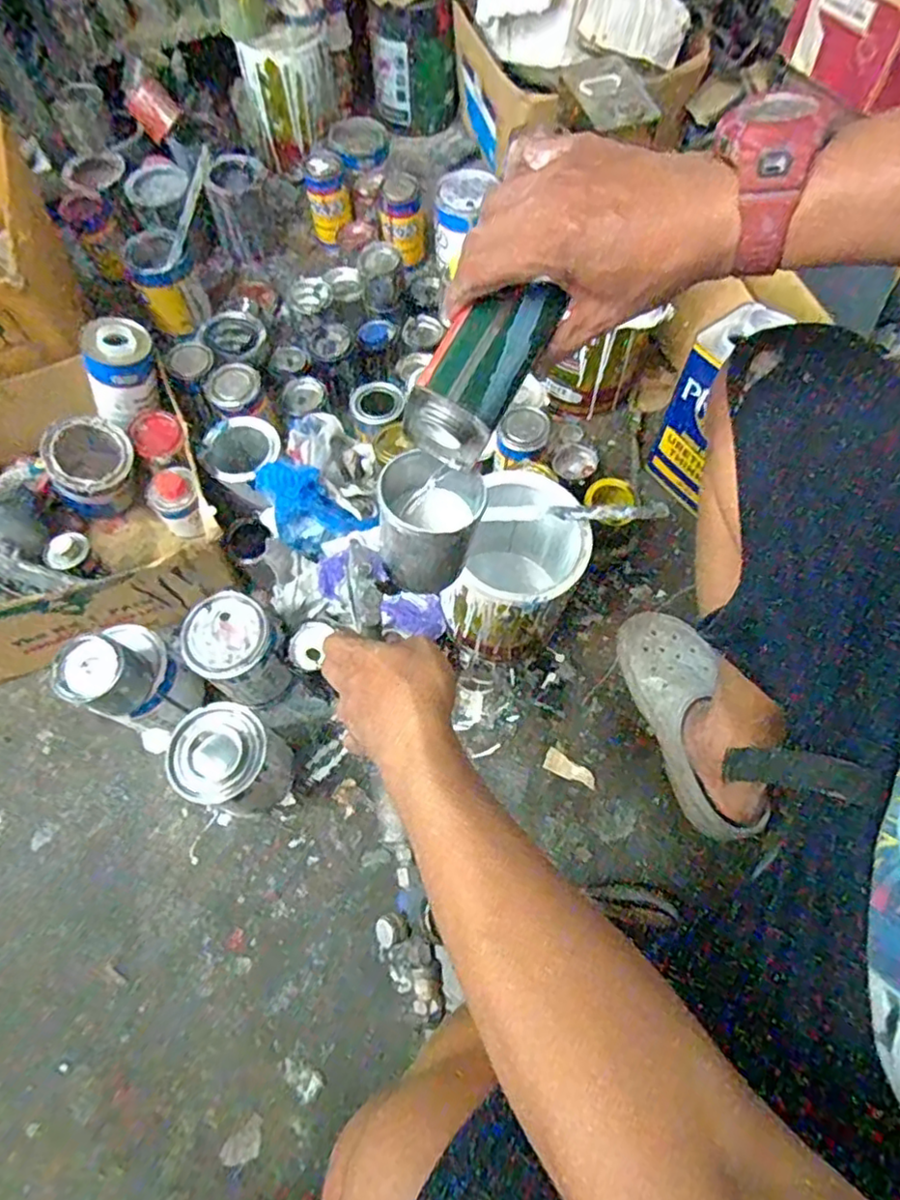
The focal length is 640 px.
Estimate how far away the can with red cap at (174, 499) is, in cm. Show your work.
Edge pixels: (179, 466), (180, 538)
Actual size ≈ 10.3 cm
Size in the image = sqrt((180 - 179)^2 + (538 - 466)^2) = 72 px
Depth = focal length * actual size / size in the image = 640 * 10.3 / 72 = 91.6 cm
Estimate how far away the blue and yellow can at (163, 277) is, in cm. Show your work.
Edge pixels: (146, 230), (188, 336)
Actual size ≈ 18.9 cm
Size in the image = sqrt((188 - 146)^2 + (336 - 230)^2) = 114 px
Depth = focal length * actual size / size in the image = 640 * 18.9 / 114 = 106.1 cm
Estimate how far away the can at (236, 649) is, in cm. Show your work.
Edge pixels: (191, 610), (290, 686)
Actual size ≈ 15.4 cm
Size in the image = sqrt((290 - 191)^2 + (686 - 610)^2) = 125 px
Depth = focal length * actual size / size in the image = 640 * 15.4 / 125 = 78.8 cm
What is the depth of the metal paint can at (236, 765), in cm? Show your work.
Edge pixels: (164, 759), (294, 759)
Actual size ≈ 15.0 cm
Size in the image = 294 - 164 = 130 px
Depth = focal length * actual size / size in the image = 640 * 15.0 / 130 = 73.8 cm
